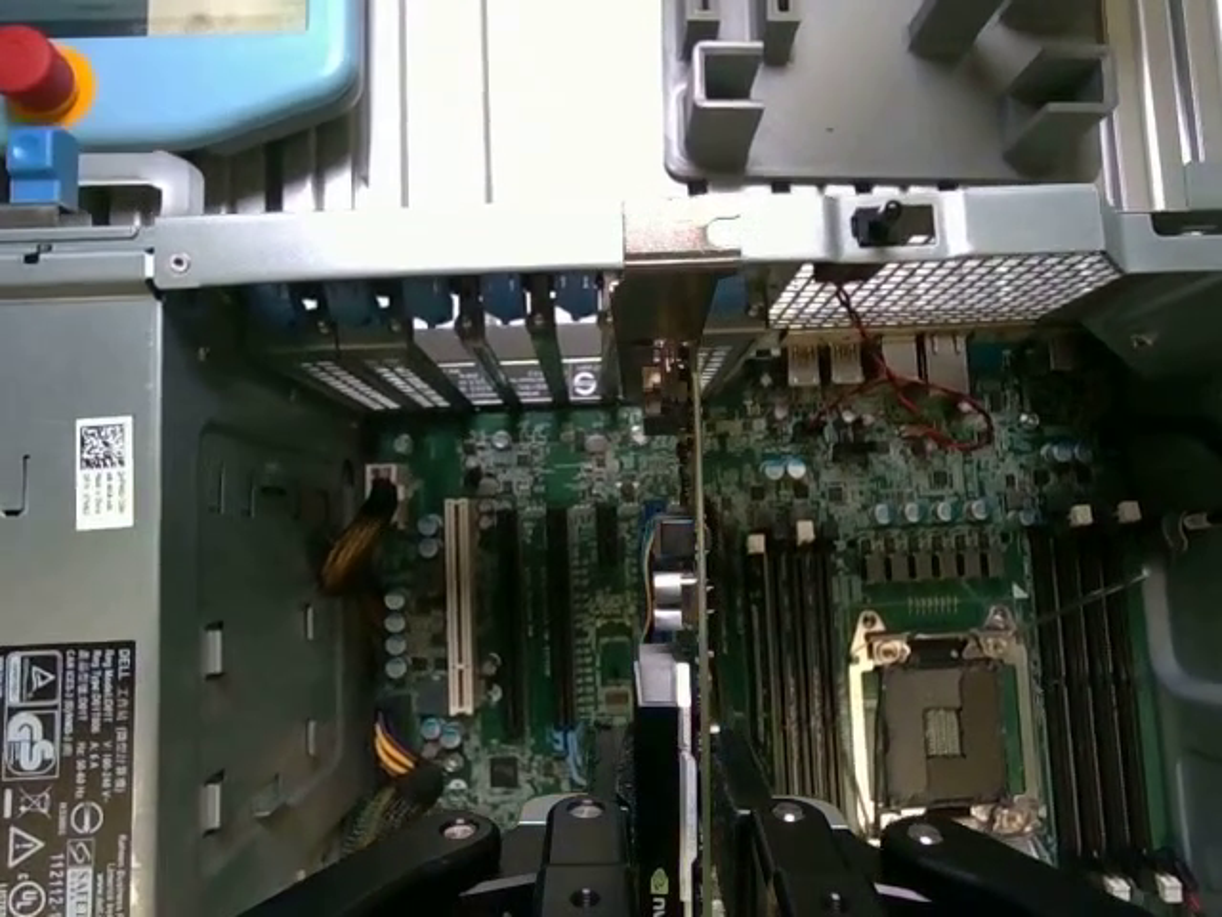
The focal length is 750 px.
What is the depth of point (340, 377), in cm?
24.7
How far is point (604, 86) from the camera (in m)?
0.356
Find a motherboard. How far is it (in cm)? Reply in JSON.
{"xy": [927, 602], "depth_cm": 31.6}
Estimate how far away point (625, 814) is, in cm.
10.9
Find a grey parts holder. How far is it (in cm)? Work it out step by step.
Pixel: (787, 90)
Edges: (667, 92), (1116, 92)
Size in the image = 1116 - 667 = 449 px
Actual size ≈ 19.2 cm
Depth = focal length * actual size / size in the image = 750 * 19.2 / 449 = 32.1 cm
